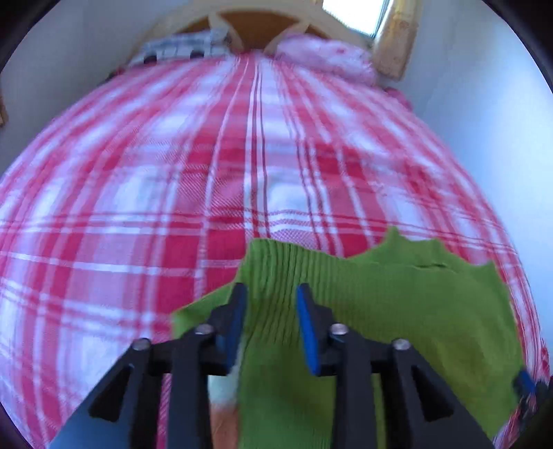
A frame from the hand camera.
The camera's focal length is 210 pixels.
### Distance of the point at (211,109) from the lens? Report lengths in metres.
Estimated at 0.318 m.

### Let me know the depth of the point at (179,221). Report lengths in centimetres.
17.4 cm or so.

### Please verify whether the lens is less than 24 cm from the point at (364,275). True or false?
True.

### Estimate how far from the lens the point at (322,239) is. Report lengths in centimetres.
It's about 18.9 cm away.

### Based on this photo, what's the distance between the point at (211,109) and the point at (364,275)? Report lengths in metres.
That's roughly 0.356 m.

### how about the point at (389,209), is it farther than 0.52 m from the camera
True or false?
False.

